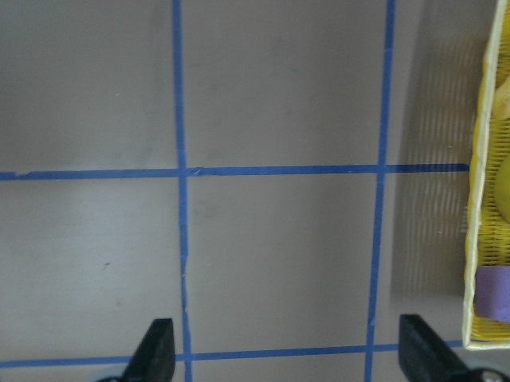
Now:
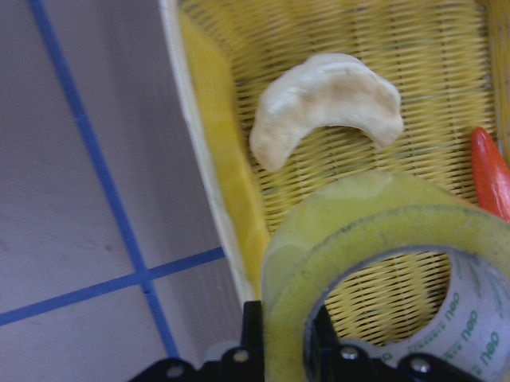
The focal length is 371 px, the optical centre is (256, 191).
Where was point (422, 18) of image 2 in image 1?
out of view
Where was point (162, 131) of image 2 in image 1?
[430, 73]
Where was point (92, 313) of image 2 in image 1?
[339, 184]
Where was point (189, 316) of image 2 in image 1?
[398, 206]
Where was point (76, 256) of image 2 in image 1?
[345, 141]
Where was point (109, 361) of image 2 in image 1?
[336, 222]
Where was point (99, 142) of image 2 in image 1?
[389, 69]
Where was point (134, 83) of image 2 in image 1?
[425, 36]
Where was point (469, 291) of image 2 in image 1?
out of view
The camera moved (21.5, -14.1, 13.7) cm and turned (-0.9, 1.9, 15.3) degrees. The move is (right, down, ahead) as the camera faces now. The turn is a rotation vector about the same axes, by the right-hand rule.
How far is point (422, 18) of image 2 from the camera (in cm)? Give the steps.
In image 1: out of view, so can't triangulate
Estimated depth ≈ 29.4 cm
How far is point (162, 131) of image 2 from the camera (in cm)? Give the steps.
In image 1: (430, 73)
Lens distortion: small
Without the rotation = (430, 73) rotated by (0.9, -1.9, -15.3) degrees = (379, 28)
Disparity in x = 379 - 162 = 217 px
Pixels from centre = 379 - 256 = 123 px
Depth = (focal length * move right - pixels from centre * move ahead) / disparity = (371 * 21.5 - 123 * 13.7) / 217 = (7976.5 - 1685.1) / 217 = 6291.4 / 217 = 29.0 cm
